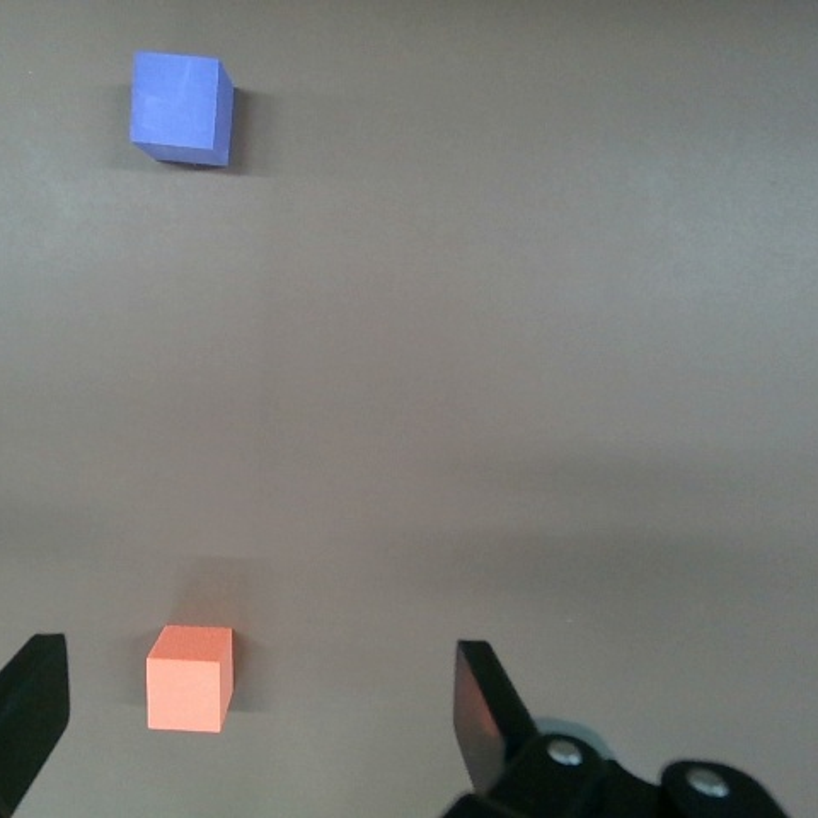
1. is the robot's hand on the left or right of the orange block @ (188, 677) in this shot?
right
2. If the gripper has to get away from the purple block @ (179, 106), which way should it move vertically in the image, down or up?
down
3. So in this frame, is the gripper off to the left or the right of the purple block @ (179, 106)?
right
